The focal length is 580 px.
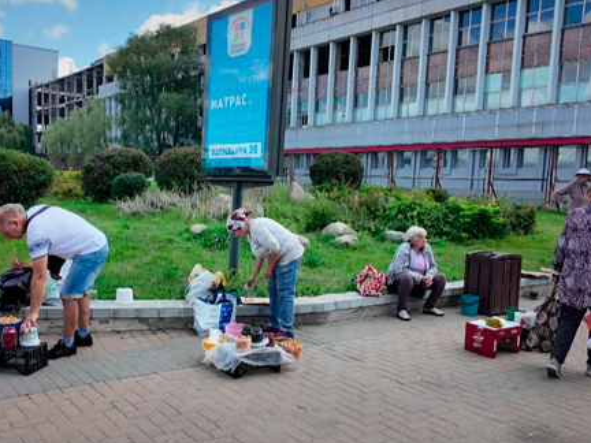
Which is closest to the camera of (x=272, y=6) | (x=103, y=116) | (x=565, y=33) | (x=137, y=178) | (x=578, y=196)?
(x=272, y=6)

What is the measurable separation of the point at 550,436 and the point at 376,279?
3.81 metres

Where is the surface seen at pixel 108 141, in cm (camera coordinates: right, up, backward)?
(-1742, 743, -5363)

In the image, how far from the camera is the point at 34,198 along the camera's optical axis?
1253cm

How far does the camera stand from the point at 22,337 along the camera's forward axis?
502 centimetres

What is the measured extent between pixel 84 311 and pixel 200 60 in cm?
4423

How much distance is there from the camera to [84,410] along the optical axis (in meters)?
4.25

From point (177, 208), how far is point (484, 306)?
9110mm

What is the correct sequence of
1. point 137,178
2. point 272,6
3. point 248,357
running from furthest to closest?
point 137,178 > point 272,6 > point 248,357

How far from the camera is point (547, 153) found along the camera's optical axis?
30969 millimetres

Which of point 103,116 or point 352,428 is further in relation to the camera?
point 103,116

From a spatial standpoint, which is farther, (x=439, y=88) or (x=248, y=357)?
(x=439, y=88)

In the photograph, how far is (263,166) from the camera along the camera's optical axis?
753cm

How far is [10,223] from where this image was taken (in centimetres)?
484

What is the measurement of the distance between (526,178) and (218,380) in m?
29.1

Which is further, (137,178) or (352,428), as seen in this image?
(137,178)

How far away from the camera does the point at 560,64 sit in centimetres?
3106

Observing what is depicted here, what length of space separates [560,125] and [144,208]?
2336cm

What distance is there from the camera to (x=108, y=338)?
6.21 m

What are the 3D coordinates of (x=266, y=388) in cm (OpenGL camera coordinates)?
(-26, -145, -497)

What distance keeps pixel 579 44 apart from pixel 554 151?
18.0 feet

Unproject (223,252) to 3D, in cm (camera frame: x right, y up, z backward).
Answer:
(-128, -55, -1023)

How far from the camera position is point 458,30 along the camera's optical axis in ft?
119
